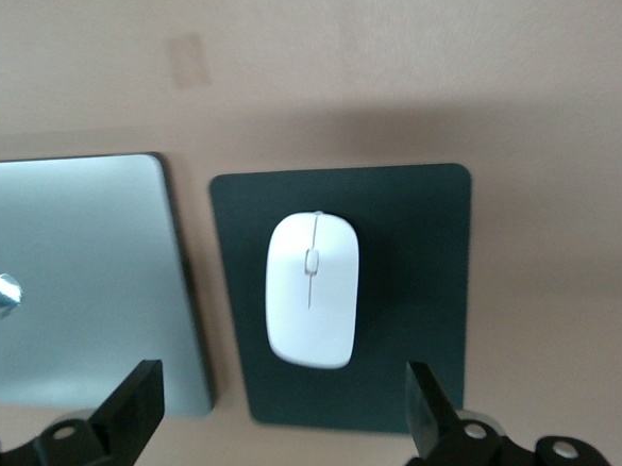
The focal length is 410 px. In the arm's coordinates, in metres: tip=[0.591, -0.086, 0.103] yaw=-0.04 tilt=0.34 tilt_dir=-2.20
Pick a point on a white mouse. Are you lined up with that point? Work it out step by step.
White mouse: pixel (312, 266)
Going straight down, the gripper lands at: (322, 264)
Gap right in the image ≈ -0.007 m
Gap up in the image ≈ -0.001 m
Image right, in the arm's axes = (cos(yaw), sin(yaw)) = (cos(-0.04), sin(-0.04)) = (0.999, -0.040)
Image up, in the arm's axes = (-sin(yaw), cos(yaw)) = (0.040, 0.999)
Move = gap right · image right + gap up · image up = -0.007 · (0.999, -0.040) + (-0.001) · (0.040, 0.999) = (-0.007, -0.001) m
Target = tip + move = (0.591, -0.086) + (-0.007, -0.001) = (0.584, -0.087) m
Length of the move = √((-0.007)² + (-0.001)²) = 0.007 m
Lined up (within 0.02 m)? 0.007 < 0.02, so yes
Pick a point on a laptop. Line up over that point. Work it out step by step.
Laptop: pixel (78, 287)
Going straight down, the gripper lands at: (322, 264)
Gap right in the image ≈ -0.183 m
Gap up in the image ≈ -0.036 m
Image right, in the arm's axes = (cos(yaw), sin(yaw)) = (cos(-0.04), sin(-0.04)) = (0.999, -0.040)
Image up, in the arm's axes = (-sin(yaw), cos(yaw)) = (0.040, 0.999)
Move = gap right · image right + gap up · image up = -0.183 · (0.999, -0.040) + (-0.036) · (0.040, 0.999) = (-0.184, -0.029) m
Target = tip + move = (0.591, -0.086) + (-0.184, -0.029) = (0.407, -0.115) m
Length of the move = √((-0.184)² + (-0.029)²) = 0.186 m
Lined up already (within 0.02 m)? 0.186 ≥ 0.02, so no
